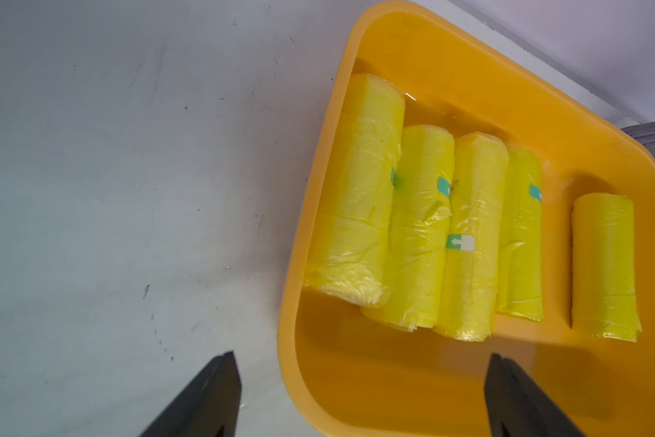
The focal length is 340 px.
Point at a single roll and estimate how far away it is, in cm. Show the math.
Pixel: (602, 264)
Edges: (606, 193), (606, 337)
Span in the image = 337 - 193 = 144 px
Actual span ≈ 12.6 cm
Depth = focal length * actual span / span in the image = 340 * 12.6 / 144 = 29.8 cm
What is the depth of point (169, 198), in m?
0.204
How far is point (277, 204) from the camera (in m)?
0.232
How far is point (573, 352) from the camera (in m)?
0.327
